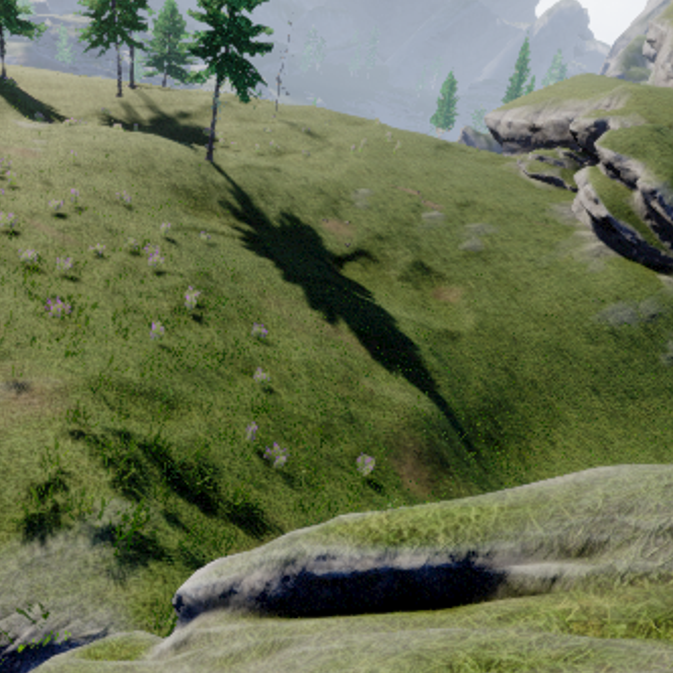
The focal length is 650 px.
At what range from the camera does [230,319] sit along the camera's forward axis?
25.1 meters

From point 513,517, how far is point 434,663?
3.59ft

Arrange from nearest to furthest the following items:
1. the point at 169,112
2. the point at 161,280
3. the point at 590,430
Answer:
the point at 161,280 → the point at 590,430 → the point at 169,112

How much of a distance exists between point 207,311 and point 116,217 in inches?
297

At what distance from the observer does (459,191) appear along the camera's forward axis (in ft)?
141

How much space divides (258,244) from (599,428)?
18.2 meters

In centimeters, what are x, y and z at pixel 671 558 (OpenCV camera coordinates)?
(187, 121, 360)

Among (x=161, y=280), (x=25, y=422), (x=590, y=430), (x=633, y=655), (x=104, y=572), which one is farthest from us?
(x=590, y=430)

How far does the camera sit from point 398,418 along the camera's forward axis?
77.2ft

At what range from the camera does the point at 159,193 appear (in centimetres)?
3308

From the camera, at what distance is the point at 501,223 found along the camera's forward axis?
131 feet

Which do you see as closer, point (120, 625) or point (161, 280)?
point (120, 625)

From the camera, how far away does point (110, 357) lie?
17.9 m

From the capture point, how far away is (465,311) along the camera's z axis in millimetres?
32971

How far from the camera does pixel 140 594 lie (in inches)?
442

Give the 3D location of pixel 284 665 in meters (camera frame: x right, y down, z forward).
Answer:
(-0.30, 2.04, 4.39)

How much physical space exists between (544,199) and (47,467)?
38.5 metres

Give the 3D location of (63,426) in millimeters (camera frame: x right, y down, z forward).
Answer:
(-5739, 1817, 14679)

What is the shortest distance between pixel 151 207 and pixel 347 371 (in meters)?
13.3

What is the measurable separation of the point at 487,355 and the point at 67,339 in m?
18.8

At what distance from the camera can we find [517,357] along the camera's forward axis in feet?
101

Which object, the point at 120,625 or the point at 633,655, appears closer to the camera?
the point at 633,655

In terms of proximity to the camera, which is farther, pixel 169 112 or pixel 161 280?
pixel 169 112
